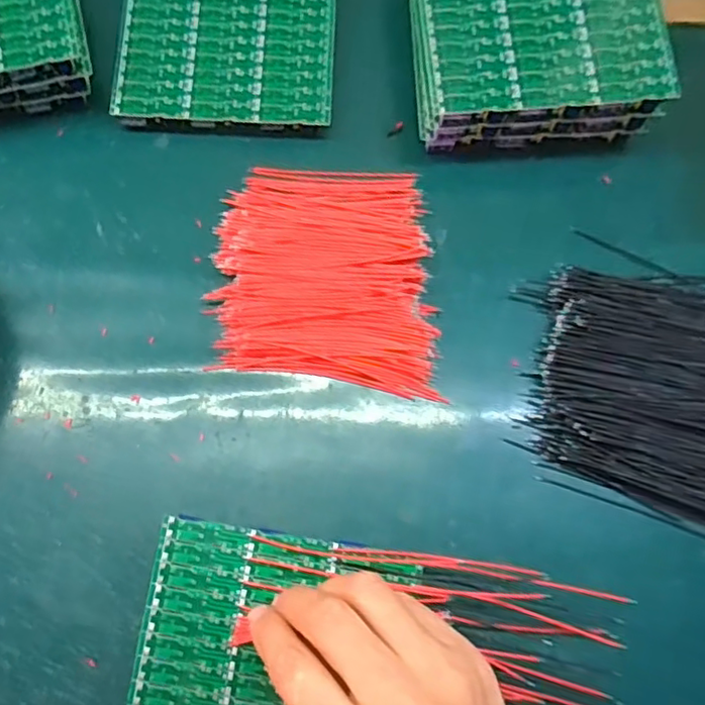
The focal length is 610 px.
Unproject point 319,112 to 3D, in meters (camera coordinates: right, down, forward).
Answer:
(-0.022, -0.135, 0.362)

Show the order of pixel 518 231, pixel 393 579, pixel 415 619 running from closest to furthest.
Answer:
pixel 415 619 < pixel 393 579 < pixel 518 231

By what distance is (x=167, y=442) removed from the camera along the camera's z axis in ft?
1.004

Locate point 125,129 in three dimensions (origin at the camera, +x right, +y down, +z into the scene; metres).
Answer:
(-0.136, -0.131, 0.355)

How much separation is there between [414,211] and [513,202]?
5.9 cm

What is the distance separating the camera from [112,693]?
26.3cm

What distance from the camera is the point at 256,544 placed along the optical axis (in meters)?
0.283

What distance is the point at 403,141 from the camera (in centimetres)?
37.6

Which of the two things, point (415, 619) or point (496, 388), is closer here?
point (415, 619)

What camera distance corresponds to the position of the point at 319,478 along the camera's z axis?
0.310 metres

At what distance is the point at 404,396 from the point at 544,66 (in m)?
0.189

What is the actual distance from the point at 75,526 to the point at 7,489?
0.041 meters

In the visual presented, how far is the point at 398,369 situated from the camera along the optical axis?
328 millimetres

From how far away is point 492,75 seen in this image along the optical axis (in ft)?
1.142

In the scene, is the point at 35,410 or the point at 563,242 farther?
the point at 563,242

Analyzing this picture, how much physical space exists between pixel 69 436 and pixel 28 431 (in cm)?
2.1

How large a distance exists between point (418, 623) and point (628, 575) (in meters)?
0.133

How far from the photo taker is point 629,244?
0.373m

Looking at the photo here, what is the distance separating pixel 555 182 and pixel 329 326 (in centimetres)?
16.0

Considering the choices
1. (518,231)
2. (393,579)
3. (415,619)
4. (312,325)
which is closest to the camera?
(415,619)

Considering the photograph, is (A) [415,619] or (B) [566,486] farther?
(B) [566,486]

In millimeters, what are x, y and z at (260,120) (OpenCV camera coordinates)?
(-56, -132, 357)

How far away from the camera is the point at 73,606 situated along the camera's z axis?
271 millimetres
